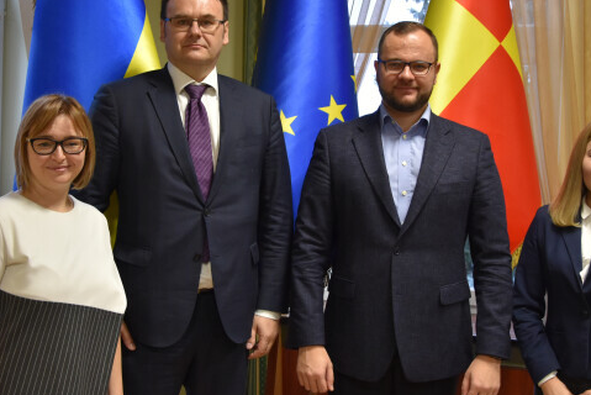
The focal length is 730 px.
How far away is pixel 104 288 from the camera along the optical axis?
1.52m

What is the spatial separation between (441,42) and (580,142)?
83cm

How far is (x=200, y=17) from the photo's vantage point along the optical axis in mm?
1784

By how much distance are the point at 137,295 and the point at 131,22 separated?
94cm

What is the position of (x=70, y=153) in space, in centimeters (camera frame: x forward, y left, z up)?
(148, 46, 9)

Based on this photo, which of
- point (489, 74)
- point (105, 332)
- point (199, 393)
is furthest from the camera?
point (489, 74)

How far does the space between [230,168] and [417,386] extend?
0.70m

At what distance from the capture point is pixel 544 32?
9.37 feet

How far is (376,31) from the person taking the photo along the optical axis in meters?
2.95

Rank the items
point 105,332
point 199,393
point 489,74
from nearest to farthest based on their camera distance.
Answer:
point 105,332 < point 199,393 < point 489,74

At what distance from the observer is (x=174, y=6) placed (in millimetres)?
1803

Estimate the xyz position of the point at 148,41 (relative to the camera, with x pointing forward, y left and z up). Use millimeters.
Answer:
(2284, 463, 493)

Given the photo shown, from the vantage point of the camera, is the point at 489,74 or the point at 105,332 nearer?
the point at 105,332

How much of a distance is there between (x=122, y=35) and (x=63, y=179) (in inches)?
34.6

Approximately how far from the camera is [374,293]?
176 cm

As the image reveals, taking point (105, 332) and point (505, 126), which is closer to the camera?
point (105, 332)

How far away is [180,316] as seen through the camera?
1.73 metres

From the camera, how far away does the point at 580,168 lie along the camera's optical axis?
71.5 inches

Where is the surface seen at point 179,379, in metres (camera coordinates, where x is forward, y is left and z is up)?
(1.80, 0.28, -0.45)

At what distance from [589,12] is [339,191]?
163 cm

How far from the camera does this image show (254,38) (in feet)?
9.96

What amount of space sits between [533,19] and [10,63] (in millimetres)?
2105

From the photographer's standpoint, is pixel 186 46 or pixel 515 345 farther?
pixel 515 345
